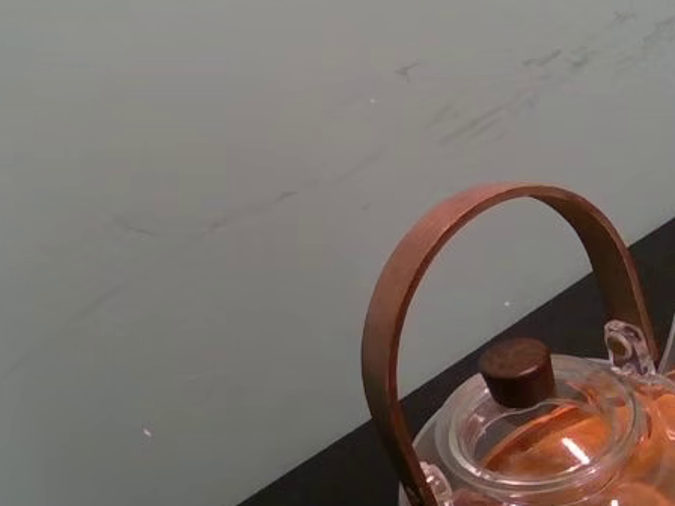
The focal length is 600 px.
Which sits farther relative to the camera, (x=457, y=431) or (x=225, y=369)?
(x=225, y=369)

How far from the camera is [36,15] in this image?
1.088 ft

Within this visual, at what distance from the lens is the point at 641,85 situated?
0.454 meters

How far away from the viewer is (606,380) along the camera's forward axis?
0.684ft

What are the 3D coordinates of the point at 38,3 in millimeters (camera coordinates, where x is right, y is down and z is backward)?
(-172, -144, -330)

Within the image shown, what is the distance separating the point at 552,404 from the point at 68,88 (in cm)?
30.7

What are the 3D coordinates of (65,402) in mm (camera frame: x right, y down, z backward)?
(-171, 94, -377)

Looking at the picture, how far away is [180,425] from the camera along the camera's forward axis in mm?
401

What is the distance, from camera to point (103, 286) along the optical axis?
370 mm

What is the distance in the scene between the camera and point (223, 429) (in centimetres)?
41.0

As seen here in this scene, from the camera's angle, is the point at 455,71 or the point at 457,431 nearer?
the point at 457,431

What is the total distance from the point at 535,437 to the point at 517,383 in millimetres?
21

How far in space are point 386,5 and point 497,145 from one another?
0.419 feet

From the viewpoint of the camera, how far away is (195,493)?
0.415m

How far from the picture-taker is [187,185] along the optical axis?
14.64 inches

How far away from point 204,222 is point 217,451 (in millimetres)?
158

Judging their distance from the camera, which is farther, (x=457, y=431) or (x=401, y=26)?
(x=401, y=26)

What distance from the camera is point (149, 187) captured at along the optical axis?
36.6 cm

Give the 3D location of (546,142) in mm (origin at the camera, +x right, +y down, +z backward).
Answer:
(155, -83, -441)

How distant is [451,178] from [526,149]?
0.211 ft

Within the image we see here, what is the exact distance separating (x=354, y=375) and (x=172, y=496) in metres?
0.147
